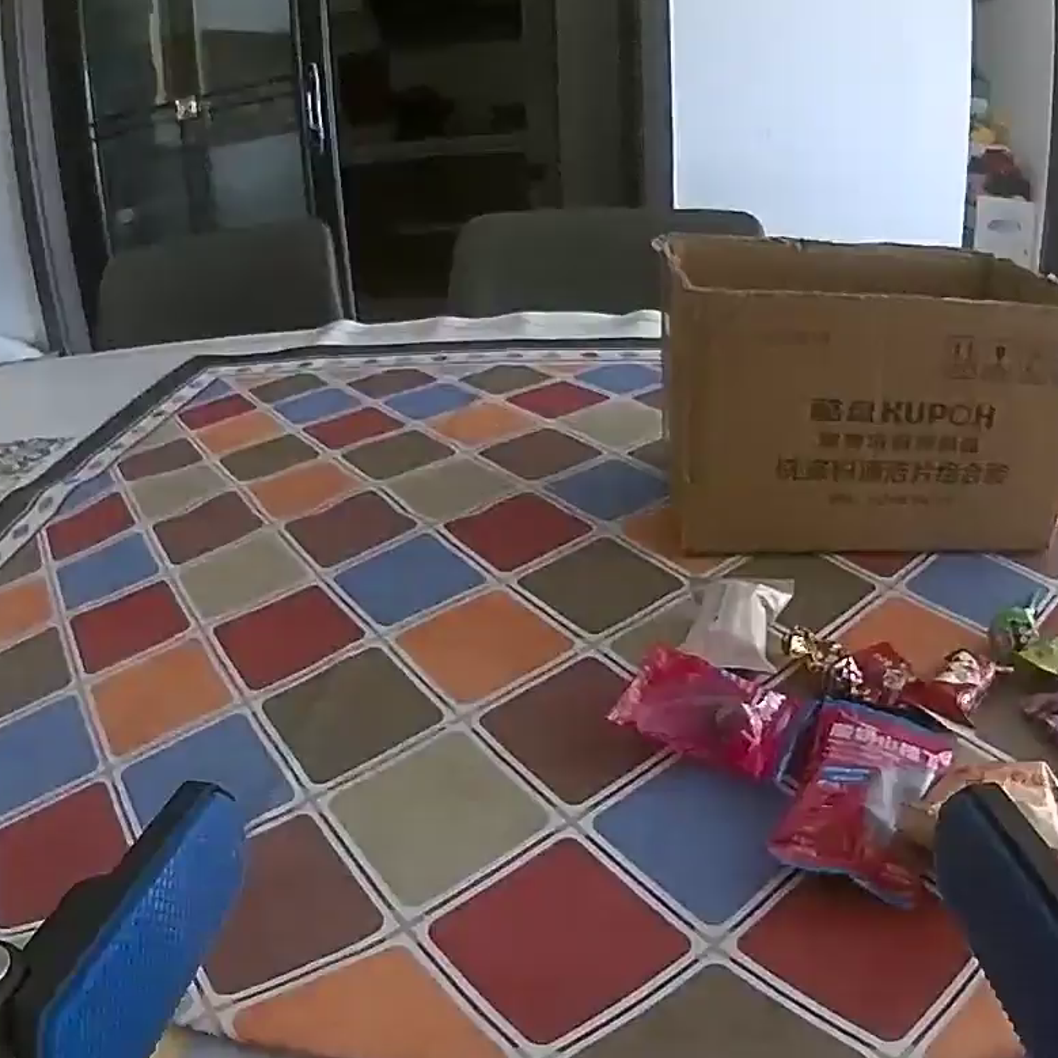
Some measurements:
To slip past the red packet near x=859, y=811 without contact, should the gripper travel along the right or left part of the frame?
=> left
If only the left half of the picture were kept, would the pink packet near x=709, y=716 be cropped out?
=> yes
